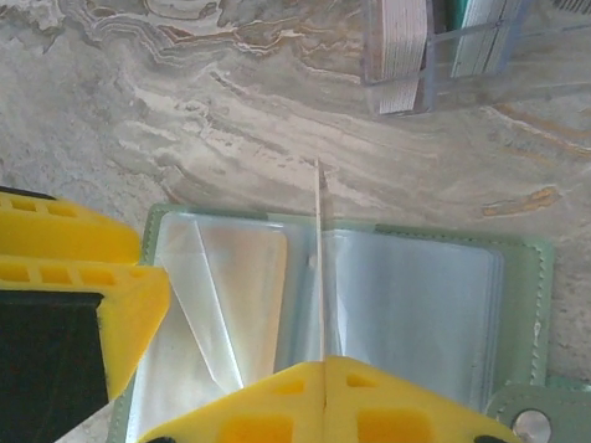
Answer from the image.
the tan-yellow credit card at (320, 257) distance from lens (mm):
178
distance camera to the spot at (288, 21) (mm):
202
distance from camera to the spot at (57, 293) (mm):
132
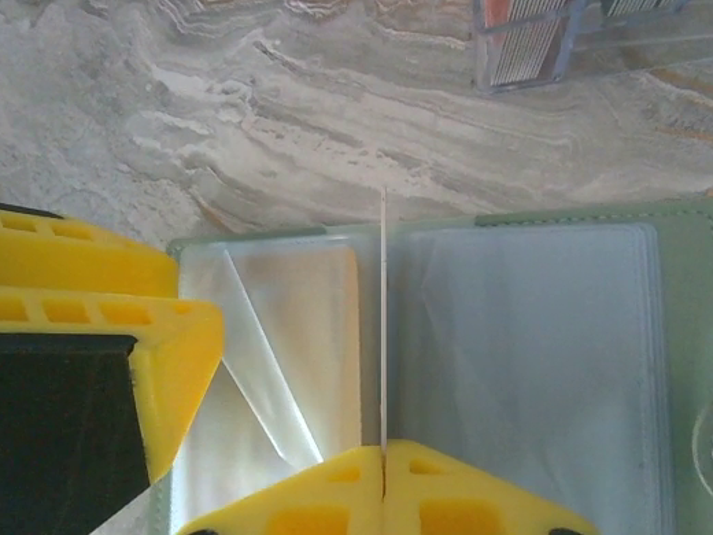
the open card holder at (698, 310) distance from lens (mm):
121
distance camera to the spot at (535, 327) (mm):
134
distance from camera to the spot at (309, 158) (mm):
166
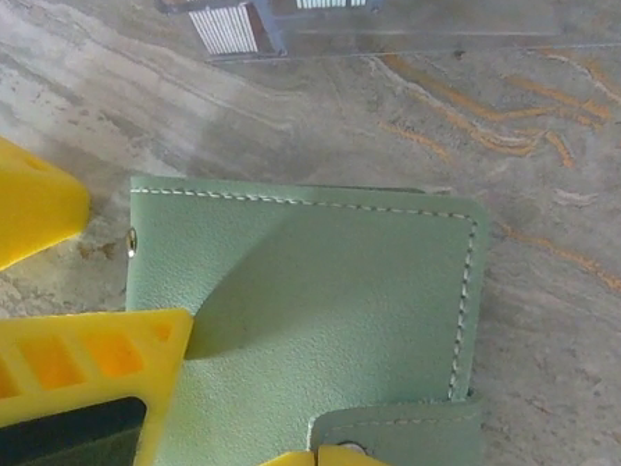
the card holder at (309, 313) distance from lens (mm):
110
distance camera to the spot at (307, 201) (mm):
111
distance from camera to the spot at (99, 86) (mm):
144
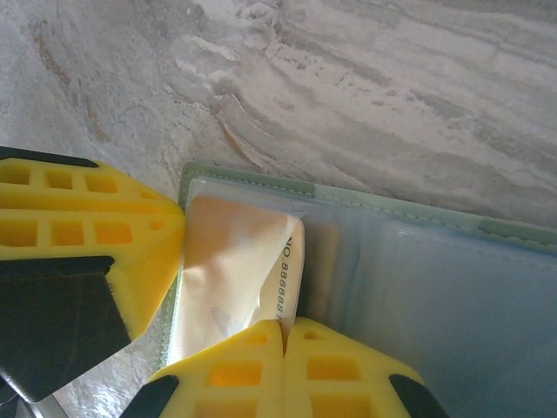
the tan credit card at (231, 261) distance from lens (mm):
107
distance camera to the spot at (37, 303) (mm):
83
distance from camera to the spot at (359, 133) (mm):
93
